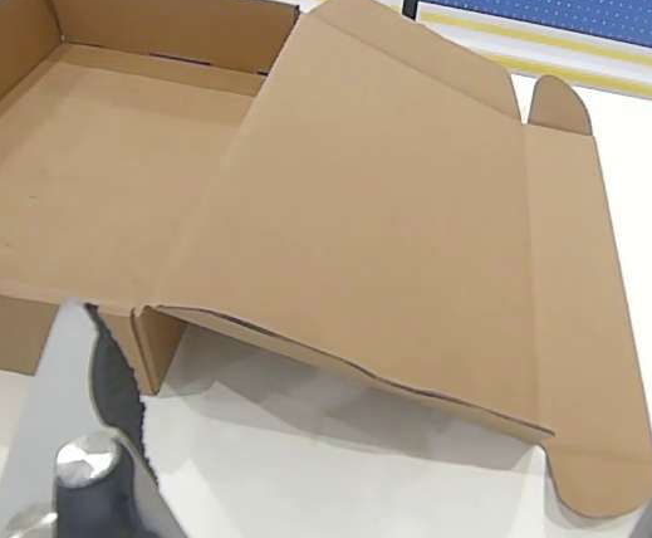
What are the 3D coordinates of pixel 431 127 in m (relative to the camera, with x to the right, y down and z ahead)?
(0.078, -0.103, 0.434)

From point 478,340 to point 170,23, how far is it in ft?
1.25

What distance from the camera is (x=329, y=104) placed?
1.332 ft

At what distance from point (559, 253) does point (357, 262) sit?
16.3cm

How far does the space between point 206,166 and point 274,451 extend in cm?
22.3

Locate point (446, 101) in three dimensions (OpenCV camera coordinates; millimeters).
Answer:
(96, -133, 470)

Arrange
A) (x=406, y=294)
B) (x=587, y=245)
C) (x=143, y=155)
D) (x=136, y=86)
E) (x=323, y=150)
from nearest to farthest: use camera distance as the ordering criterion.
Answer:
(x=406, y=294)
(x=323, y=150)
(x=587, y=245)
(x=143, y=155)
(x=136, y=86)

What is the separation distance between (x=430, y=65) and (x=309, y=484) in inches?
13.81

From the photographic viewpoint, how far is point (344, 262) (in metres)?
0.31

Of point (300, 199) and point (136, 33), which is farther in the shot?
point (136, 33)

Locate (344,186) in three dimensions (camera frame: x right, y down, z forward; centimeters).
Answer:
(1.2, -4.8, 35.5)

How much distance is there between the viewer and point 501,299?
33.1cm

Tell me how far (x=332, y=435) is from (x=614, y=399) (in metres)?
0.16

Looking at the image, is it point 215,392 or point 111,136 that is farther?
point 111,136

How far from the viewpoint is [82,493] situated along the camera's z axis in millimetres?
83

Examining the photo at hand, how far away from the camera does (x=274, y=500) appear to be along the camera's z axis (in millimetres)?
283

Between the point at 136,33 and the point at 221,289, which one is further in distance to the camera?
the point at 136,33

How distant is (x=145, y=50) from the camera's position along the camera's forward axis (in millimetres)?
536

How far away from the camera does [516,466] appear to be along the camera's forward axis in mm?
293

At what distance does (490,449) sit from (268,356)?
129 millimetres

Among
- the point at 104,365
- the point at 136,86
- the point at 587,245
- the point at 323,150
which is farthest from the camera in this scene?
the point at 136,86

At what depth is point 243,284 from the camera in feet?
0.94

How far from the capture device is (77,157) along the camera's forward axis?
17.38 inches
